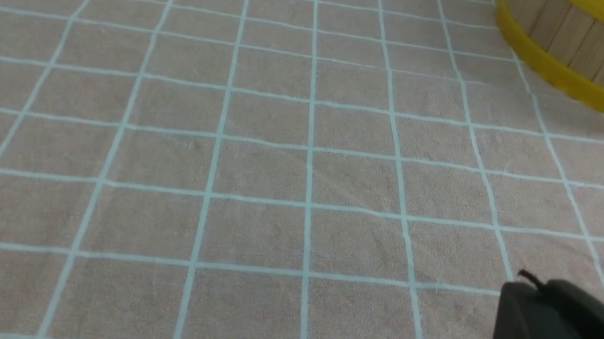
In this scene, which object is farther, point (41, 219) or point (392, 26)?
point (392, 26)

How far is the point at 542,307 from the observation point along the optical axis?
0.321 ft

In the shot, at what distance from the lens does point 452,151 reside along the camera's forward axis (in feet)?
1.04

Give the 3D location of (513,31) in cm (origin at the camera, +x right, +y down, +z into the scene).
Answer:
(15.3, -10.0, 40.2)

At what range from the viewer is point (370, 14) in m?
0.41

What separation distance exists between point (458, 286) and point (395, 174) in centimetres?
7.0

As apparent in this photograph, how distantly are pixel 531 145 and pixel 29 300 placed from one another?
0.27 meters

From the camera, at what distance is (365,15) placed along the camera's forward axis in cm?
40.4

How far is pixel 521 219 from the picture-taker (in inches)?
11.29

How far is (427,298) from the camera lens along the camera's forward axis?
0.798 feet

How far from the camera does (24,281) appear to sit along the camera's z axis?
0.727 ft

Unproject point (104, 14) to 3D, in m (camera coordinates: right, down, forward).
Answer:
(-0.122, -0.096, 0.353)

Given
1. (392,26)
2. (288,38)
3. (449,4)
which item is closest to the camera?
(288,38)

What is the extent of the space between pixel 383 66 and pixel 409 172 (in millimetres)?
96

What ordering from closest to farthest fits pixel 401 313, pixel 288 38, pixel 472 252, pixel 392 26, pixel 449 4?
pixel 401 313 < pixel 472 252 < pixel 288 38 < pixel 392 26 < pixel 449 4

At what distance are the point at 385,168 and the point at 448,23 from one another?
17.4 cm

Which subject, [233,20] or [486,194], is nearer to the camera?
[486,194]

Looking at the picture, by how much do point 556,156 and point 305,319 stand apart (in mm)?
192

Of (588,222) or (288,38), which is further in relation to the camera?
(288,38)

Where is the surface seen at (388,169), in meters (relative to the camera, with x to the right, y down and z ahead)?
(0.046, 0.000, 0.296)

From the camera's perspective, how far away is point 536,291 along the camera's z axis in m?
0.11

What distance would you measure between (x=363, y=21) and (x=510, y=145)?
0.461 feet

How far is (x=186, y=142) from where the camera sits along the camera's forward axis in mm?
288
